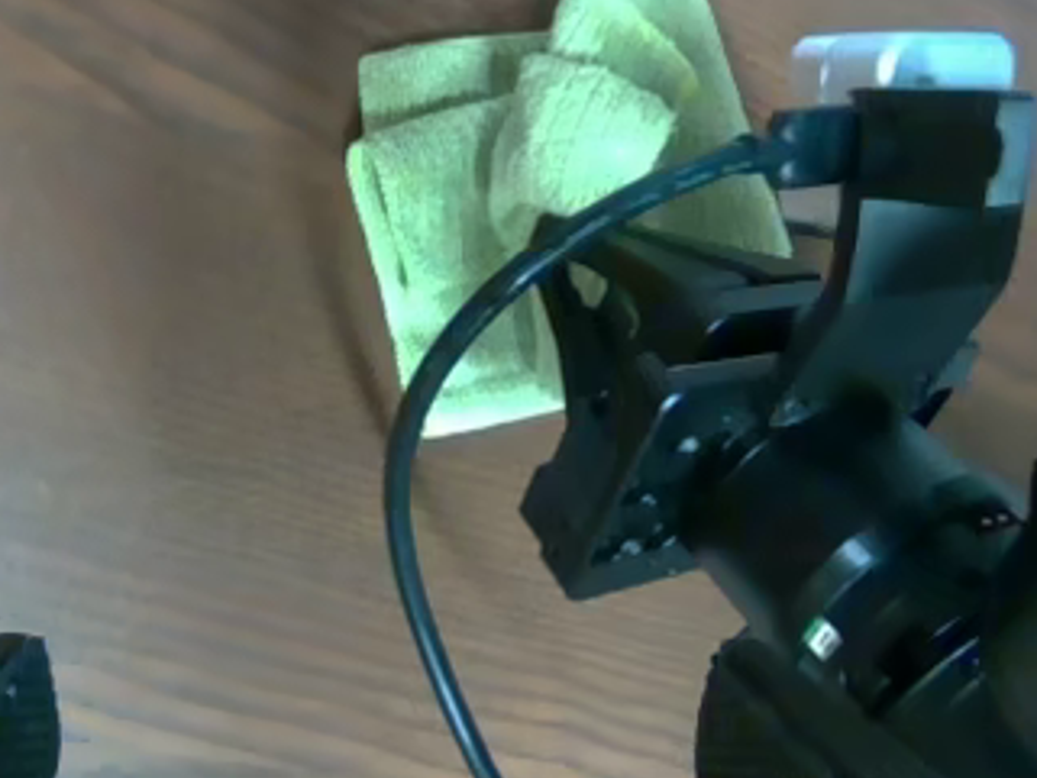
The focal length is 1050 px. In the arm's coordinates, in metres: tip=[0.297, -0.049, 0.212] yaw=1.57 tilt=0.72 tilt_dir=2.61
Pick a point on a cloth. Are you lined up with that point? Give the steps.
Cloth: pixel (537, 143)
Spot straight below the gripper: (44, 535)
Gap right in the image: about 0.122 m
Gap up in the image: about 0.112 m
Image right, in the arm's axes = (cos(yaw), sin(yaw)) = (cos(1.57), sin(1.57)) = (0.001, 1.000)
Image up, in the arm's axes = (-sin(yaw), cos(yaw)) = (-1.000, 0.001)
Move = gap right * image right + gap up * image up = 0.122 * (0.001, 1.000) + 0.112 * (-1.000, 0.001) = (-0.112, 0.122) m
Goal = tip + move = (0.297, -0.049) + (-0.112, 0.122) = (0.185, 0.073) m
Length of the move = sqrt((-0.112)^2 + 0.122^2) = 0.166 m
Lined up (within 0.02 m)? 0.166 >= 0.02, so no
